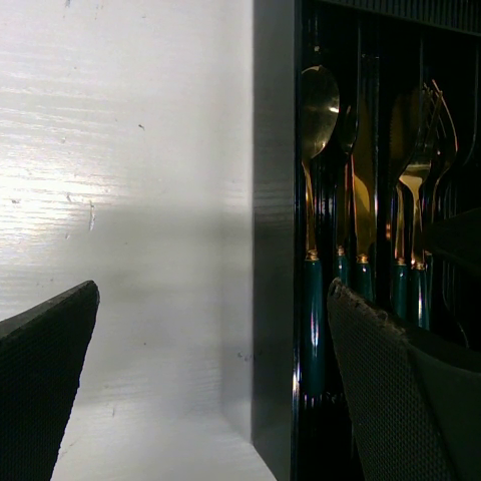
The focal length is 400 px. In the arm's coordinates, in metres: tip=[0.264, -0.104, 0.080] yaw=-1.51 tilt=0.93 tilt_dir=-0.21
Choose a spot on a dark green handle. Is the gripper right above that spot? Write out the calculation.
Dark green handle: pixel (314, 376)
Spot straight below the gripper: (171, 274)
Gap right in the picture ≈ 0.081 m
Gap up in the picture ≈ -0.059 m
Picture right, in the arm's axes = (cos(yaw), sin(yaw)) = (cos(-1.51), sin(-1.51)) = (0.061, -0.998)
Picture up, in the arm's axes = (-sin(yaw), cos(yaw)) = (0.998, 0.061)
Move = gap right · picture right + gap up · picture up = 0.081 · (0.061, -0.998) + (-0.059) · (0.998, 0.061) = (-0.054, -0.084) m
Target = tip + move = (0.264, -0.104) + (-0.054, -0.084) = (0.210, -0.188) m
Distance to move = √((-0.054)² + (-0.084)²) = 0.100 m
Lined up (within 0.02 m)? 0.100 ≥ 0.02, so no
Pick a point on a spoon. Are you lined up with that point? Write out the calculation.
Spoon: pixel (321, 95)
Spot straight below the gripper: (171, 274)
Gap right in the picture ≈ 0.069 m
Gap up in the picture ≈ 0.094 m
Picture right, in the arm's axes = (cos(yaw), sin(yaw)) = (cos(-1.51), sin(-1.51)) = (0.061, -0.998)
Picture up, in the arm's axes = (-sin(yaw), cos(yaw)) = (0.998, 0.061)
Move = gap right · picture right + gap up · picture up = 0.069 · (0.061, -0.998) + 0.094 · (0.998, 0.061) = (0.098, -0.063) m
Target = tip + move = (0.264, -0.104) + (0.098, -0.063) = (0.362, -0.167) m
Distance to move = √(0.098² + (-0.063)²) = 0.117 m
Lined up (within 0.02 m)? 0.117 ≥ 0.02, so no
